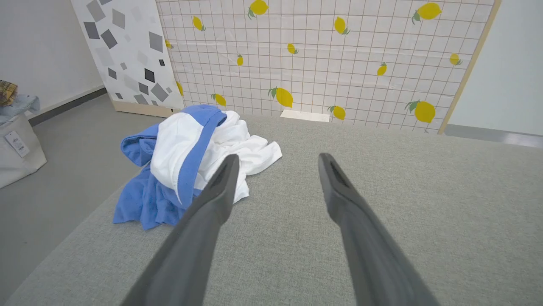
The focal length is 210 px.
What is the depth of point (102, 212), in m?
0.285
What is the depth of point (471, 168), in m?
0.310
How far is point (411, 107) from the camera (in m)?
0.848
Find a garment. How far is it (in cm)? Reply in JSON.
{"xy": [174, 165], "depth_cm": 22.6}
